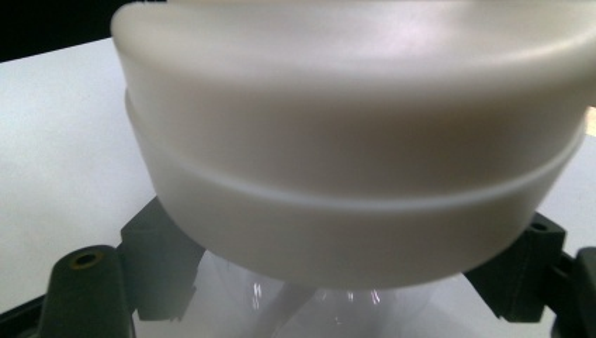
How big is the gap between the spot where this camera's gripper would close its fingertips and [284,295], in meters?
0.048

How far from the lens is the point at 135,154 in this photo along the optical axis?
197mm

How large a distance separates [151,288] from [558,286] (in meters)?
0.094

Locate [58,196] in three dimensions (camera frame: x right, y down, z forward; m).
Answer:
(-0.133, 0.015, 0.169)

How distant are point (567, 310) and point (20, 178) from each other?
0.252 metres

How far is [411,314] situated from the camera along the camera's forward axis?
12.0cm

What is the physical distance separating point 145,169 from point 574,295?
0.644 ft

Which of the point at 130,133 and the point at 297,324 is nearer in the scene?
the point at 297,324

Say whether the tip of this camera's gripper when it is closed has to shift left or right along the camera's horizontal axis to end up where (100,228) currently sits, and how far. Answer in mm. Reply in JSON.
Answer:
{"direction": "left", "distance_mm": 108}

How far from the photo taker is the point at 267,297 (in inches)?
4.95

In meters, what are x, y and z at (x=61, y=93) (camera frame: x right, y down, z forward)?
(-0.202, -0.065, 0.260)

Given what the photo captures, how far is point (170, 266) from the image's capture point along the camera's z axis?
0.072m

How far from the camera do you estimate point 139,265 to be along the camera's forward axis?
2.74 inches

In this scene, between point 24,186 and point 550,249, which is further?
point 24,186

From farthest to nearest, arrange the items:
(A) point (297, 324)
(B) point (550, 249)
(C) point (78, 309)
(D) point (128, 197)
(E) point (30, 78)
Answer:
(E) point (30, 78), (D) point (128, 197), (A) point (297, 324), (B) point (550, 249), (C) point (78, 309)

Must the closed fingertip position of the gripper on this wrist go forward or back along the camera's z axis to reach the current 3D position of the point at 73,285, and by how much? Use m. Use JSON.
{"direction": "back", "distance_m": 0.057}

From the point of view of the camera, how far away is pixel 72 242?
0.146m

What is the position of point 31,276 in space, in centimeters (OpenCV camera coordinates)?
(-11.6, 4.7, 13.3)

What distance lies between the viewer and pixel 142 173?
18.3 cm

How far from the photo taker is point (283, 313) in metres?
0.121

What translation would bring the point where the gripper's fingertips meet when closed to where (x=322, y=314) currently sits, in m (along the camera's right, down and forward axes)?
(0.001, 0.049, 0.008)

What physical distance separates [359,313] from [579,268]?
7.6cm

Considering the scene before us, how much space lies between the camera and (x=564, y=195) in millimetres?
168

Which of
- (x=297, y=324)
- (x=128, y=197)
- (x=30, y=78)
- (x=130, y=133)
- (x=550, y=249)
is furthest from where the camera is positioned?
(x=30, y=78)

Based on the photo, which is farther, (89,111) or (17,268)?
(89,111)

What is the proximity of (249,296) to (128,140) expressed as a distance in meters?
0.146
